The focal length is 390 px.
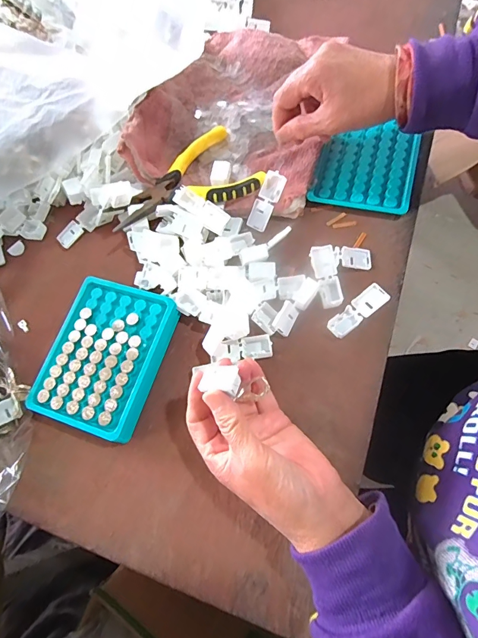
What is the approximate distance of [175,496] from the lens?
31.1cm

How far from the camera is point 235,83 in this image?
0.46 metres

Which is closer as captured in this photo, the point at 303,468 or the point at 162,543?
the point at 303,468

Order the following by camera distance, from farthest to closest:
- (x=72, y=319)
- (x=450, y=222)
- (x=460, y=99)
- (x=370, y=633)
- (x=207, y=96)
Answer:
(x=450, y=222), (x=207, y=96), (x=72, y=319), (x=460, y=99), (x=370, y=633)

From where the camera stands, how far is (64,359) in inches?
13.60

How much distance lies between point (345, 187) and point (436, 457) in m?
0.26

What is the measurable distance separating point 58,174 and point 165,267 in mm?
163

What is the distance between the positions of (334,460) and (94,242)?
1.058 ft

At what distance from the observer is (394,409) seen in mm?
540

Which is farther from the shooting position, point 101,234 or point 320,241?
point 101,234

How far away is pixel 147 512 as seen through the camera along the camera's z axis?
1.018 feet

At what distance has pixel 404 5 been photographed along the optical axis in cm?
48.8

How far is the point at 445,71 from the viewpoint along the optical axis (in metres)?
0.29

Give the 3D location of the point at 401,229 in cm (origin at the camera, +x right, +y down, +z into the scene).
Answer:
(15.4, -8.5, 37.3)

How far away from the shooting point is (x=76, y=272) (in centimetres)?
40.8

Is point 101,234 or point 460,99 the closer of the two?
point 460,99

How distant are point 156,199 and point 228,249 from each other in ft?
0.29

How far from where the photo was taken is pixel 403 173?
0.39m

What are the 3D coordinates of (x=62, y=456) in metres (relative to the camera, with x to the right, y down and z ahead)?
(-0.160, 0.124, 0.341)

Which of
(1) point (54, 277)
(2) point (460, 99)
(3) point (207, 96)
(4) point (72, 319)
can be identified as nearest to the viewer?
(2) point (460, 99)

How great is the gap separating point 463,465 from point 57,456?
0.34m

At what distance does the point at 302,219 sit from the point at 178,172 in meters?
0.14

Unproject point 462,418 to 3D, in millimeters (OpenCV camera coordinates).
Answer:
(181, 81, 315)
